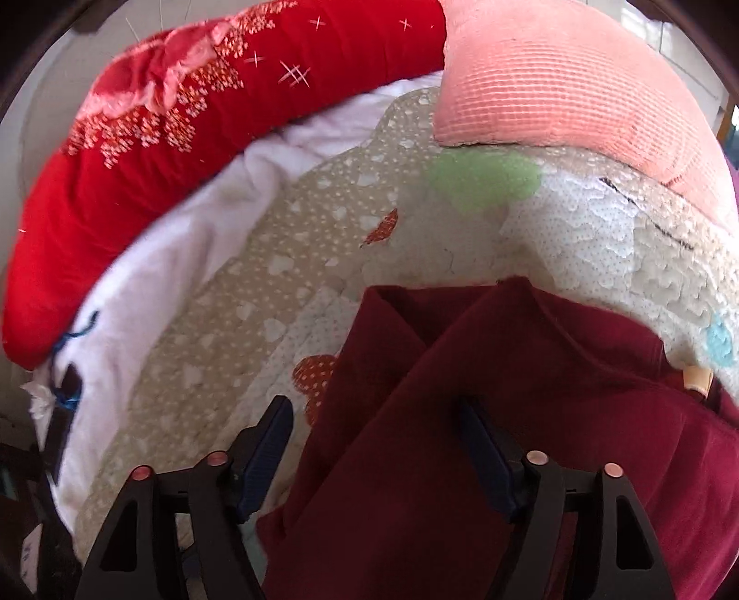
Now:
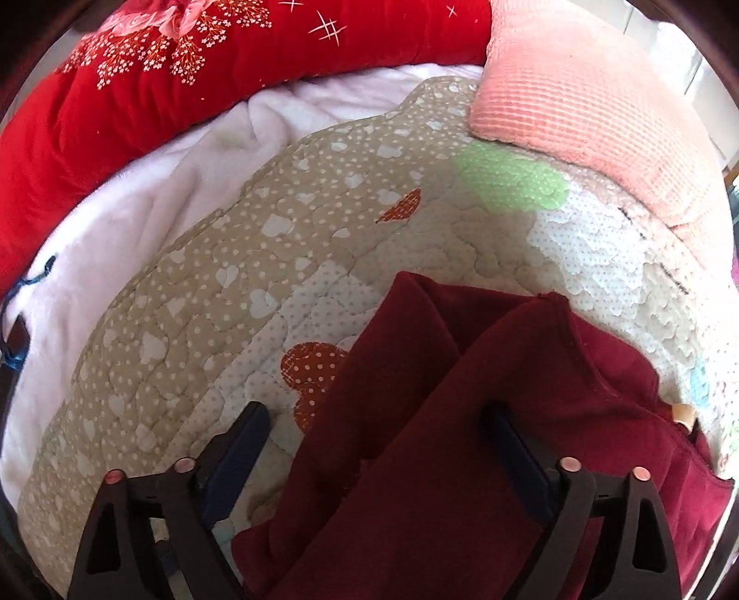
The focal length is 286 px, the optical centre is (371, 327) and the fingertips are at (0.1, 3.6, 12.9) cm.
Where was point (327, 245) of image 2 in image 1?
[321, 274]
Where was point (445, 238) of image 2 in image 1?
[421, 248]
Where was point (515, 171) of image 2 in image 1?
[484, 170]
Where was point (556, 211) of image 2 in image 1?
[530, 198]
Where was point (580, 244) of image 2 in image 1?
[558, 225]
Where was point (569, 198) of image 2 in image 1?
[543, 182]
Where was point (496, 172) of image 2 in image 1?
[466, 176]
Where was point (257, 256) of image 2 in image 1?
[266, 292]
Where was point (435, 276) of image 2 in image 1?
[412, 284]
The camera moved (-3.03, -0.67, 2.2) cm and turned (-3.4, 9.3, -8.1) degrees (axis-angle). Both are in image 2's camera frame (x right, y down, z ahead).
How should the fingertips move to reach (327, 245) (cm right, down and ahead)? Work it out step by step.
Same point in image 1: (321, 274)
Lens distortion: small
Without the rotation = (321, 274) rotated by (3.4, -9.3, 8.1) degrees = (280, 243)
Shift in x = 280 − 327 = -47 px
Pixels from centre = 280 − 371 = -91 px
Depth = (focal length × move right − pixels from centre × move ahead) / shift = (286 × (-3.03) − (-91) × 2.2) / (-47) = (-866.58 − (-200.2)) / (-47) = -666.38 / (-47) = 14.2 cm
Right of the camera ≈ -2.3 cm
Down from the camera ≈ -4.2 cm
Offset = (right, down, depth) − fingertips = (-2.3, -4.2, 14.2) − (0.1, 3.6, 12.9) = (-2.4, -7.8, 1.3) cm
Is that point where the fingertips would close? no
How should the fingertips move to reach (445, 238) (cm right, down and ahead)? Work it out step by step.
Same point in image 1: (421, 248)
Lens distortion: small
Without the rotation = (421, 248) rotated by (3.4, -9.3, 8.1) degrees = (386, 236)
Shift in x = 386 − 445 = -59 px
Pixels from centre = 386 − 371 = 15 px
Depth = (focal length × move right − pixels from centre × move ahead) / shift = (286 × (-3.03) − 15 × 2.2) / (-59) = (-866.58 − 33) / (-59) = -899.58 / (-59) = 15.2 cm
Right of the camera ≈ 4.2 cm
Down from the camera ≈ -5.1 cm
Offset = (right, down, depth) − fingertips = (4.2, -5.1, 15.2) − (0.1, 3.6, 12.9) = (4.1, -8.7, 2.3) cm
Is that point where the fingertips would close? no
